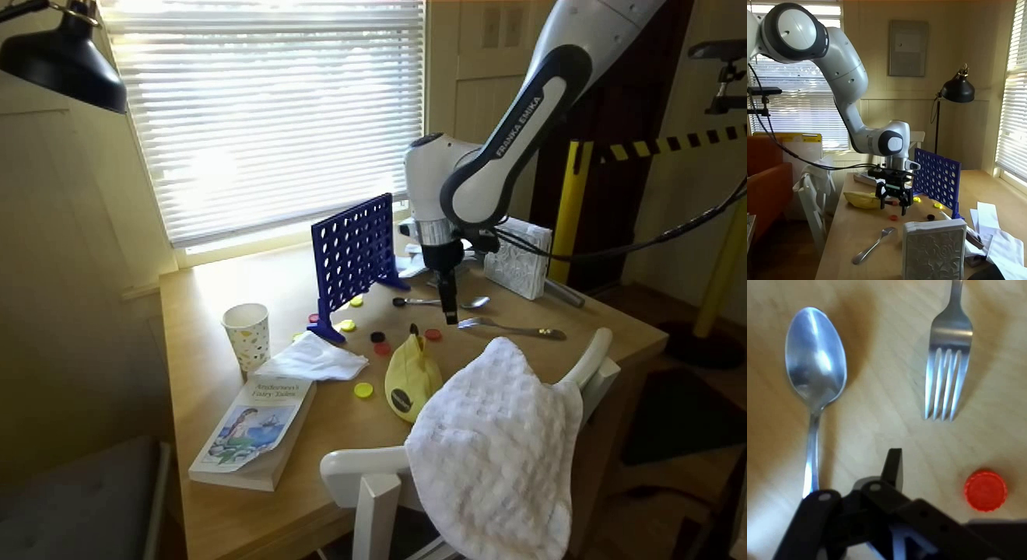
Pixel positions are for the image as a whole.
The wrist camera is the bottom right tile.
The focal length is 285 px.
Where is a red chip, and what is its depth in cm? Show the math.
Location: (985, 490)
Edges: (969, 475), (1001, 506)
Size in the image = √((1001 − 969)² + (506 − 475)²) = 45 px
Physical size ≈ 3.4 cm
Depth = focal length × physical size / size in the image = 285 × 3.4 / 45 = 21.5 cm
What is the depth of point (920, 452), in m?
0.22
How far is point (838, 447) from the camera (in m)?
0.22
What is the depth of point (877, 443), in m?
0.22
